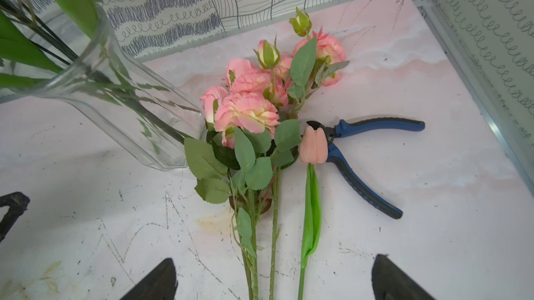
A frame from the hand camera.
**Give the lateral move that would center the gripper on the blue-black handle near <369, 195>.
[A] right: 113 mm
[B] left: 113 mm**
A

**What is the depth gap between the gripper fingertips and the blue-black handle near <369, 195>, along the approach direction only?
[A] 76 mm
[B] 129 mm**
B

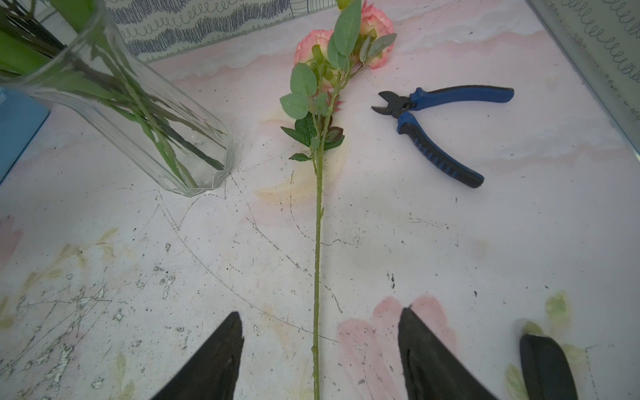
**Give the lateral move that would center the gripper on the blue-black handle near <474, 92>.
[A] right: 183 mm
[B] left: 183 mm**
A

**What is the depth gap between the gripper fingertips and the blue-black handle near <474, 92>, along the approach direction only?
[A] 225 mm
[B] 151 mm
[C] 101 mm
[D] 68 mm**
A

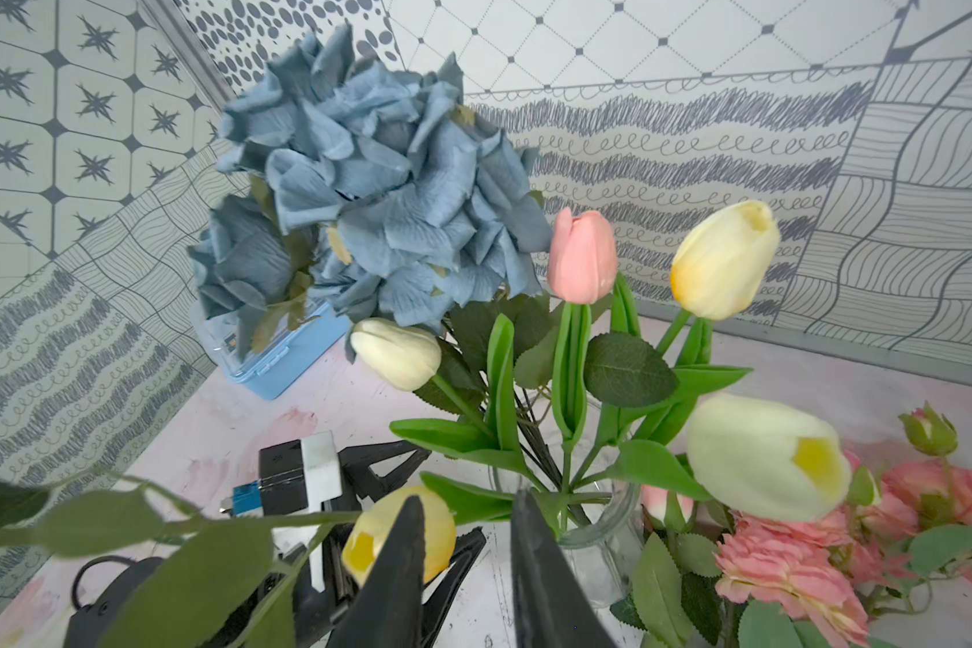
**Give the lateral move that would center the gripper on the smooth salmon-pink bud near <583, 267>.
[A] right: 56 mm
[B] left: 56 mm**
A

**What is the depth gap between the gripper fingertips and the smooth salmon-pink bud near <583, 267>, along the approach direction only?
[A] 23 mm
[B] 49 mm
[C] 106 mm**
C

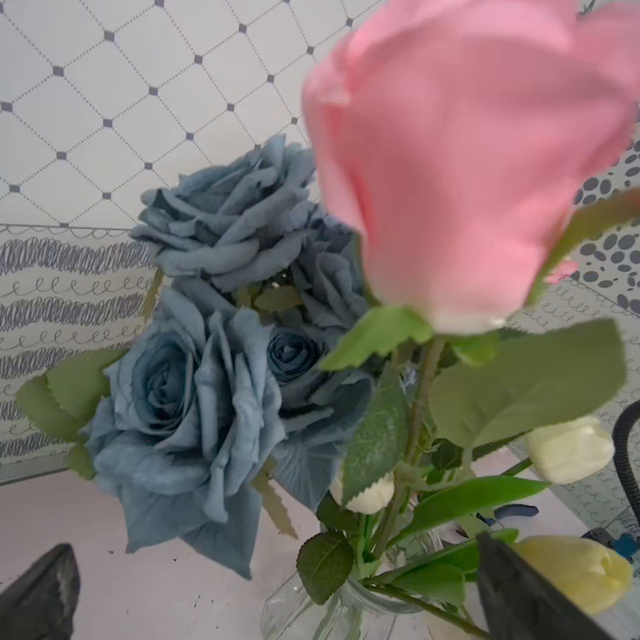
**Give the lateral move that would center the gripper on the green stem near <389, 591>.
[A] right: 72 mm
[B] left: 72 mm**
A

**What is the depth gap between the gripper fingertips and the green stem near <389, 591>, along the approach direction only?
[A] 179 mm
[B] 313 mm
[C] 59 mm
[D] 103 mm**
D

